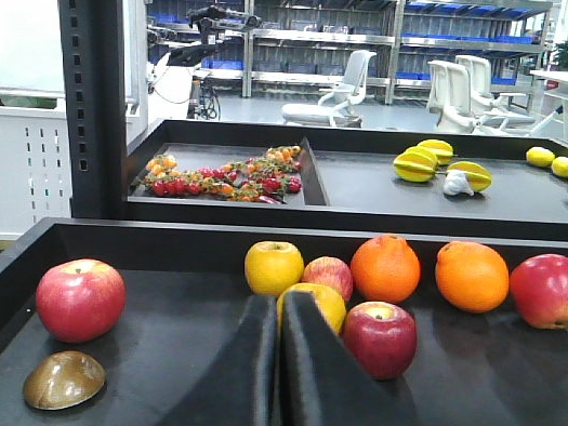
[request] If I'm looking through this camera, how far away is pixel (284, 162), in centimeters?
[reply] I'd say 131.1 centimeters.
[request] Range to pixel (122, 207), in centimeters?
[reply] The camera is 83.0 centimeters from pixel (122, 207).
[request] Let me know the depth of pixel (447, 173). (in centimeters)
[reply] It's roughly 124.0 centimeters from the lens.
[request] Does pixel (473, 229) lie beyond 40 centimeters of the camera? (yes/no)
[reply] yes
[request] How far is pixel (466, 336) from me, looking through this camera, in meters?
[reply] It's 0.673 meters away.
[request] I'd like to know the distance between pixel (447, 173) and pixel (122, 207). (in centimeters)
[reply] Somewhere around 75.2 centimeters.
